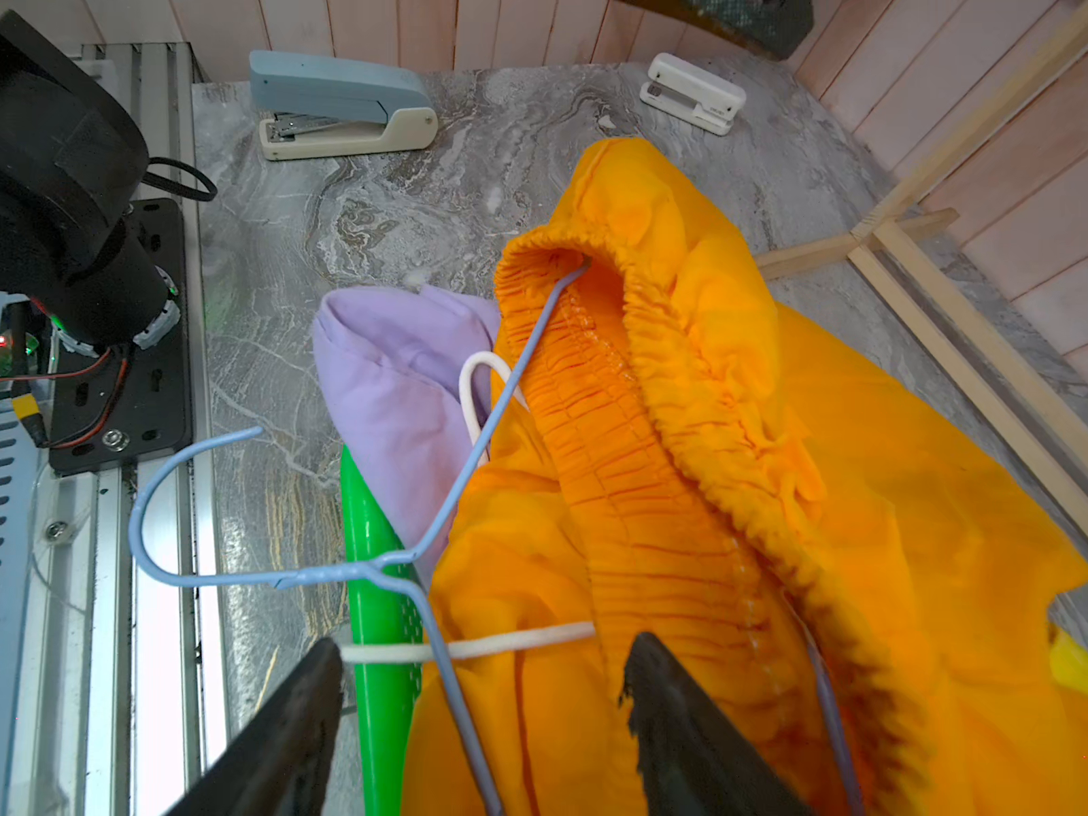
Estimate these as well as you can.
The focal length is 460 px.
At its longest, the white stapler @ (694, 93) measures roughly 4 inches.
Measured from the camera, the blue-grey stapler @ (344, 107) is 15 inches away.
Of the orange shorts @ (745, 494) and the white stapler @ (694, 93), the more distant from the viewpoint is the white stapler.
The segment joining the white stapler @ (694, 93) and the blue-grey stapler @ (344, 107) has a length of 14 inches.
